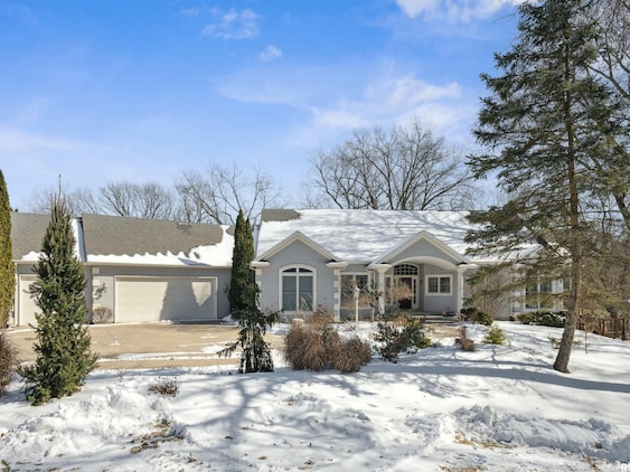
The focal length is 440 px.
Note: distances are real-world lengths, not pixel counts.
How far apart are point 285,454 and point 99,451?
2124 mm

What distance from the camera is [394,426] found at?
595cm

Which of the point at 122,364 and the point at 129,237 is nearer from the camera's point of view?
the point at 122,364

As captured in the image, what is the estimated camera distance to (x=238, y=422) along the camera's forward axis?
5791 millimetres

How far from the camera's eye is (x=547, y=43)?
9.90 m

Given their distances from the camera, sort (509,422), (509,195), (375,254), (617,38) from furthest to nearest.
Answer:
(375,254)
(617,38)
(509,195)
(509,422)

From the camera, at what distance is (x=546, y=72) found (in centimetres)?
926

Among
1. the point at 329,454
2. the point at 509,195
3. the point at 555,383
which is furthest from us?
the point at 509,195

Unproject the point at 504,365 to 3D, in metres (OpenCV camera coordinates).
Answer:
(4.10, 2.81, 9.80)

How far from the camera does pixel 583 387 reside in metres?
8.63

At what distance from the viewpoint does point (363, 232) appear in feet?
75.0

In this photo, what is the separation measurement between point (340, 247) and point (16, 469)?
1737 centimetres

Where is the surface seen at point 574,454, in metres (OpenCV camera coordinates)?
(3.13, 2.64, 5.47)

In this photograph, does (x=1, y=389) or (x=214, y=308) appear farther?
(x=214, y=308)

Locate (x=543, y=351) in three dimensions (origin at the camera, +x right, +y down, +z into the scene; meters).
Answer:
(5.82, 2.96, 11.55)

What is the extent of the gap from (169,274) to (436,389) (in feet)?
52.4

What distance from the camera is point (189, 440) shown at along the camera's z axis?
526cm

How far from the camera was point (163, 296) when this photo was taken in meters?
20.9

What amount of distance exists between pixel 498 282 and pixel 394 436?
842 centimetres

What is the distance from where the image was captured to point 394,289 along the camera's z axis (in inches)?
726

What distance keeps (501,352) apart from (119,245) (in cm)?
1706

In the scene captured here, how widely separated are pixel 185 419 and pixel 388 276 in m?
15.7

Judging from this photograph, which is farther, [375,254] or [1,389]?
[375,254]
